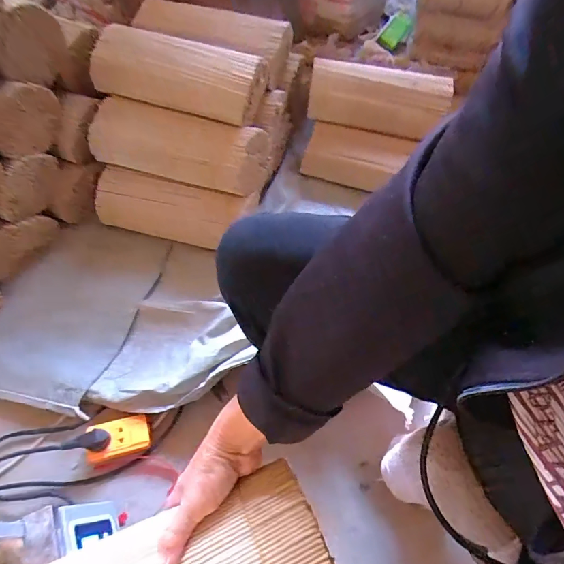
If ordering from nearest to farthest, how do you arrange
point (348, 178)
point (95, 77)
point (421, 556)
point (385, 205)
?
point (385, 205) < point (421, 556) < point (95, 77) < point (348, 178)

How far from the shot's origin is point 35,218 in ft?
2.695

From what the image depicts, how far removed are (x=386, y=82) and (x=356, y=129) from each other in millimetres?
117

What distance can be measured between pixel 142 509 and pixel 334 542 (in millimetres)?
302

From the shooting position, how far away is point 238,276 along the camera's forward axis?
35.2 centimetres

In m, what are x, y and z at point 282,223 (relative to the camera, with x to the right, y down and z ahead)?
(0.000, -0.051, 0.344)

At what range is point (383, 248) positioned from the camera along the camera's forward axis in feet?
0.903

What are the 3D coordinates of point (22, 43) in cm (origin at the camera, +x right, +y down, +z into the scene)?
(-46.6, -42.8, 71.7)

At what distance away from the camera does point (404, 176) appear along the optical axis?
259mm

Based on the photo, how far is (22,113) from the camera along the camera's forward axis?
2.374ft

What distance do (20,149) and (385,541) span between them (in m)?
0.946

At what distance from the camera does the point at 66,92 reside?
2.787 feet

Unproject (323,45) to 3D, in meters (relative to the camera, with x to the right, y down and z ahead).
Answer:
(0.128, -0.722, 1.219)

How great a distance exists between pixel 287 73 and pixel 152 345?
682mm

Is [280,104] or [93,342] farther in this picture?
[280,104]

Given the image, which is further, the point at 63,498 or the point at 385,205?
the point at 63,498

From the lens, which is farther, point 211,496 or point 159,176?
point 159,176

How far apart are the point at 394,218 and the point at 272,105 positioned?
2.182ft

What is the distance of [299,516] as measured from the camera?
1.133 ft

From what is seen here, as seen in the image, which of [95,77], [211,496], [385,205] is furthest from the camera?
[95,77]

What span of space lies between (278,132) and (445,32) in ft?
2.869

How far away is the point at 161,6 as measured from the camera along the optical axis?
0.844 metres

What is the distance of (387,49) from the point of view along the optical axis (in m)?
1.336
